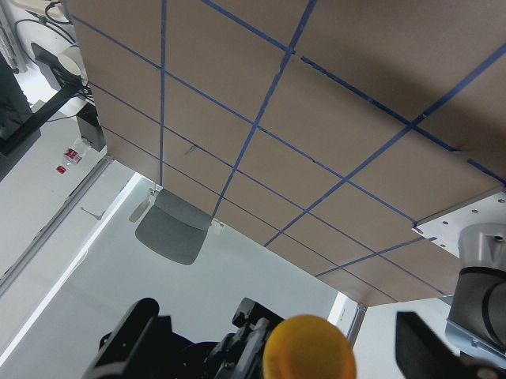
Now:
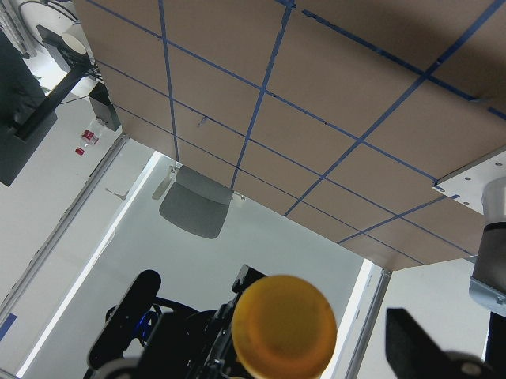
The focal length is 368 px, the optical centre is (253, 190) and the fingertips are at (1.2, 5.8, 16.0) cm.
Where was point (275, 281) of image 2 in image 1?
[301, 320]
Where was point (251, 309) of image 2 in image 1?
[282, 346]
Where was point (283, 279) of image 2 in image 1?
[308, 318]
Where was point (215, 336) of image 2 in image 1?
[216, 369]
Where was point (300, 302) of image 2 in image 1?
[325, 340]
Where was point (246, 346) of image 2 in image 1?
out of view
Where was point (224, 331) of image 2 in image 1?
[227, 364]
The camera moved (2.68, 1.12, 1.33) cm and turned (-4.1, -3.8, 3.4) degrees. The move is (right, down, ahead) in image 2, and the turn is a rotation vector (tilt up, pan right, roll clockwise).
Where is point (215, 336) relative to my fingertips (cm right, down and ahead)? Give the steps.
Match in image 1: (216, 369)
Lens distortion: small
With the camera's turn undone = (216, 369) rotated by (4.1, 3.8, -3.4) degrees = (251, 338)
Shift in x = 251 - 215 = 36 px
Pixels from centre = 251 - 253 = -2 px
Depth = (focal length * move right - pixels from centre * move ahead) / shift = (368 * 2.68 - (-2) * 1.33) / 36 = (986.24 - (-2.66)) / 36 = 988.9 / 36 = 27.5 cm
Right of the camera = (x - centre x) * depth / focal length = (215 - 253) * 27.5 / 368 = -2.8 cm
Down from the camera = (y - centre y) * depth / focal length = (336 - 190) * 27.5 / 368 = 10.9 cm
From the fingertips = (right, down, depth) - fingertips = (-2.8, 10.9, 27.5) - (1.2, 5.8, 16.0) = (-4.0, 5.1, 11.5) cm
Between the fingers? no
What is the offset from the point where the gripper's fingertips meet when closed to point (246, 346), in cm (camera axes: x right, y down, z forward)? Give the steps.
Match in image 1: out of view, so can't triangulate
Depth by eye: about 15.7 cm
Right of the camera = (x - centre x) * depth / focal length = (246 - 253) * 15.7 / 368 = -0.3 cm
Down from the camera = (y - centre y) * depth / focal length = (346 - 190) * 15.7 / 368 = 6.7 cm
From the fingertips = (right, down, depth) - fingertips = (-0.3, 6.7, 15.7) - (1.2, 5.8, 16.0) = (-1.5, 0.9, -0.3) cm
Between the fingers? yes
